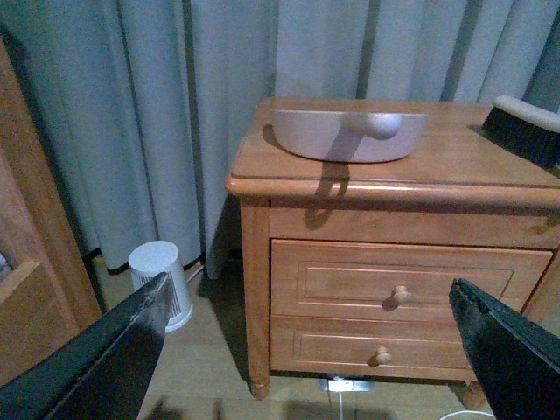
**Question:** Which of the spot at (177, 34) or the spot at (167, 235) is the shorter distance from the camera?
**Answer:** spot at (177, 34)

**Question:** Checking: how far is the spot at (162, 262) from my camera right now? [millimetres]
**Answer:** 772

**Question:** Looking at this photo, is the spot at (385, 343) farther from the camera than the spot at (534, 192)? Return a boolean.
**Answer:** True

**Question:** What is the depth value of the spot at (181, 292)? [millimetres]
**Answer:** 816

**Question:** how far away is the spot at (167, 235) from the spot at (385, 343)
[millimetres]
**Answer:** 583

